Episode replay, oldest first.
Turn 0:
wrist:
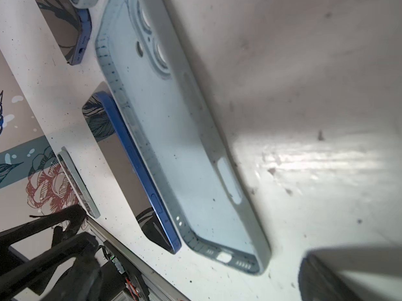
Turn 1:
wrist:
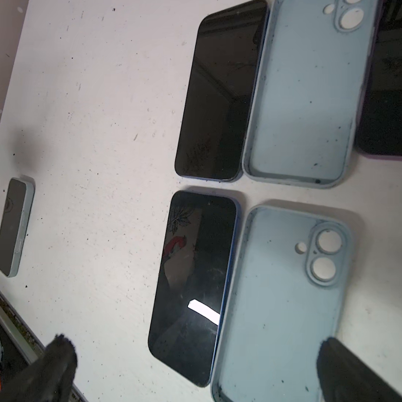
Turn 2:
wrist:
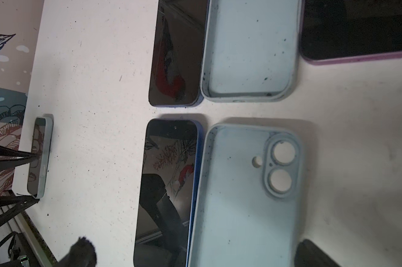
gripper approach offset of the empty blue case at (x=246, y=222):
4 centimeters.
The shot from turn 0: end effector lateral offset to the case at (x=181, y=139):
Left 1 centimeter.
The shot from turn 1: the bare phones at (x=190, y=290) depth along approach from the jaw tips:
10 centimeters.
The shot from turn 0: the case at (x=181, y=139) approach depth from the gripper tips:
5 centimeters.
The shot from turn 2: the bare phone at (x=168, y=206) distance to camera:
19 centimeters.
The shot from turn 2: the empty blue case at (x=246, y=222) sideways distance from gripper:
Right 4 centimeters.
